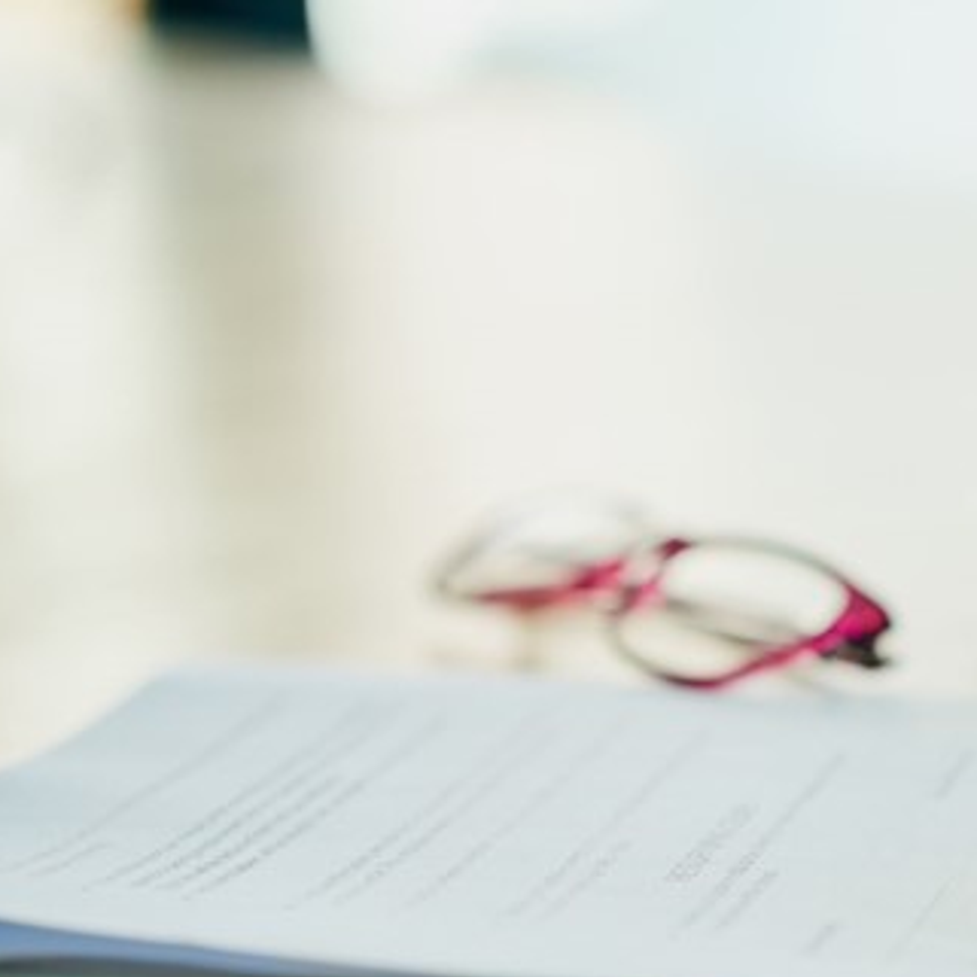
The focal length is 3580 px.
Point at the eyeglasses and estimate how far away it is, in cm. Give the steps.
Location: (665, 591)
Endpoints: (458, 549), (878, 634)
Span in the image = √((878 − 458)² + (634 − 549)²) = 429 px
Physical span ≈ 10.5 cm
Distance = focal length × physical span ÷ span in the image = 3580 × 10.5 ÷ 429 = 87.6 cm
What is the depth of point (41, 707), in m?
0.82
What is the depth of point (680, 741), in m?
0.76
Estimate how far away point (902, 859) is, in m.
0.68
